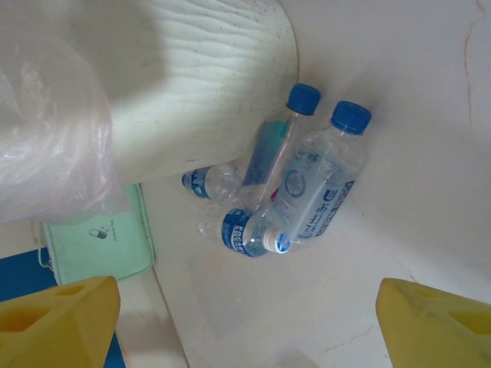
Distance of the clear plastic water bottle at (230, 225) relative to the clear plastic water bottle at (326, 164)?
169 millimeters.
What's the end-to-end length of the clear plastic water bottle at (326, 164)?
149 millimeters.
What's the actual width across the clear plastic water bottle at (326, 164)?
61 millimeters.
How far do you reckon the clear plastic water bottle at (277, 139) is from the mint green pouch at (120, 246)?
587 millimeters.
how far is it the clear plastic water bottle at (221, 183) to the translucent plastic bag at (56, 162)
231 millimeters.
